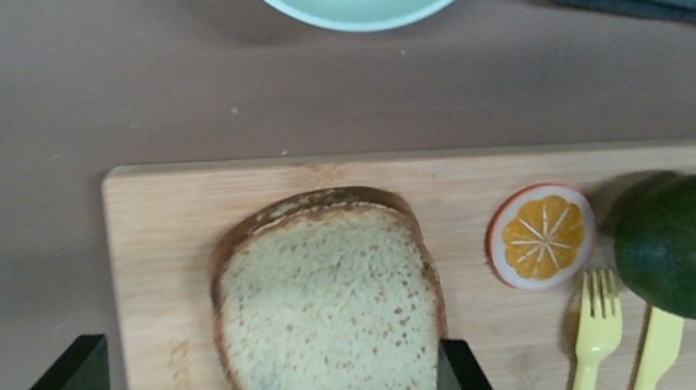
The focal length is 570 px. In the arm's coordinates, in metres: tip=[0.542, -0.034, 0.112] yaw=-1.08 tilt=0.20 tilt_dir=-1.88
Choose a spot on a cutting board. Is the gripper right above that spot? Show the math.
Cutting board: pixel (168, 211)
Spot straight below the gripper: (259, 229)
Gap right in the picture ≈ -0.040 m
Gap up in the picture ≈ 0.006 m
Picture right, in the arm's axes = (cos(yaw), sin(yaw)) = (cos(-1.08), sin(-1.08)) = (0.471, -0.882)
Picture up, in the arm's axes = (-sin(yaw), cos(yaw)) = (0.882, 0.471)
Move = gap right * picture right + gap up * picture up = -0.040 * (0.471, -0.882) + 0.006 * (0.882, 0.471) = (-0.014, 0.038) m
New position = tip + move = (0.542, -0.034) + (-0.014, 0.038) = (0.528, 0.004) m
Length of the move = sqrt((-0.014)^2 + 0.038^2) = 0.040 m
Lined up (within 0.02 m)? 0.040 >= 0.02, so no
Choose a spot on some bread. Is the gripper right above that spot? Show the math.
Bread: pixel (329, 304)
Spot straight below the gripper: (259, 229)
Gap right in the picture ≈ 0.033 m
Gap up in the picture ≈ -0.042 m
Picture right, in the arm's axes = (cos(yaw), sin(yaw)) = (cos(-1.08), sin(-1.08)) = (0.471, -0.882)
Picture up, in the arm's axes = (-sin(yaw), cos(yaw)) = (0.882, 0.471)
Move = gap right * picture right + gap up * picture up = 0.033 * (0.471, -0.882) + (-0.042) * (0.882, 0.471) = (-0.022, -0.049) m
New position = tip + move = (0.542, -0.034) + (-0.022, -0.049) = (0.520, -0.083) m
Length of the move = sqrt((-0.022)^2 + (-0.049)^2) = 0.054 m
Lined up (within 0.02 m)? 0.054 >= 0.02, so no
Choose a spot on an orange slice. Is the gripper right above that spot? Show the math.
Orange slice: pixel (542, 232)
Spot straight below the gripper: (259, 229)
Gap right in the picture ≈ 0.143 m
Gap up in the picture ≈ -0.015 m
Picture right, in the arm's axes = (cos(yaw), sin(yaw)) = (cos(-1.08), sin(-1.08)) = (0.471, -0.882)
Picture up, in the arm's axes = (-sin(yaw), cos(yaw)) = (0.882, 0.471)
Move = gap right * picture right + gap up * picture up = 0.143 * (0.471, -0.882) + (-0.015) * (0.882, 0.471) = (0.054, -0.133) m
New position = tip + move = (0.542, -0.034) + (0.054, -0.133) = (0.596, -0.167) m
Length of the move = sqrt(0.054^2 + (-0.133)^2) = 0.144 m
Lined up (within 0.02 m)? 0.144 >= 0.02, so no
